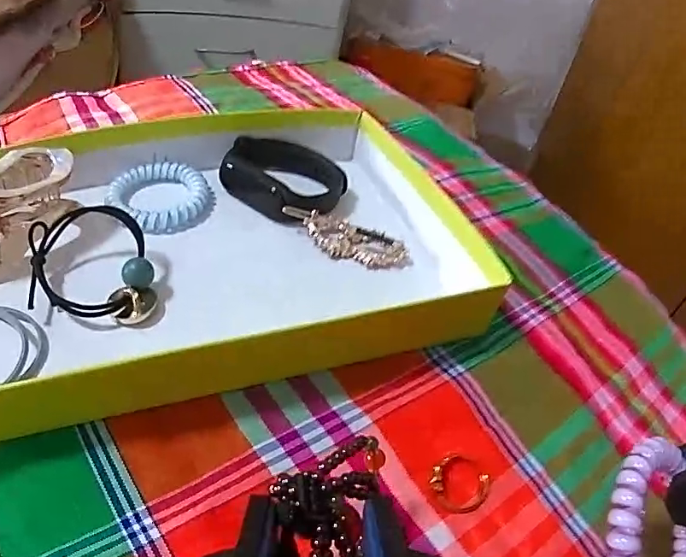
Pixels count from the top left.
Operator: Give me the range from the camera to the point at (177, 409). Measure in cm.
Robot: 17.5
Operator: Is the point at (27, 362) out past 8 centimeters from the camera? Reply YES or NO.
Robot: YES.
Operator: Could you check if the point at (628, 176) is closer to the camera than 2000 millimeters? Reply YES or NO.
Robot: YES.
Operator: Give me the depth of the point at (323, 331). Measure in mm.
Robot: 177
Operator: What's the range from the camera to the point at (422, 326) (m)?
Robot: 0.203
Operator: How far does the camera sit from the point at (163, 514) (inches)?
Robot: 5.7
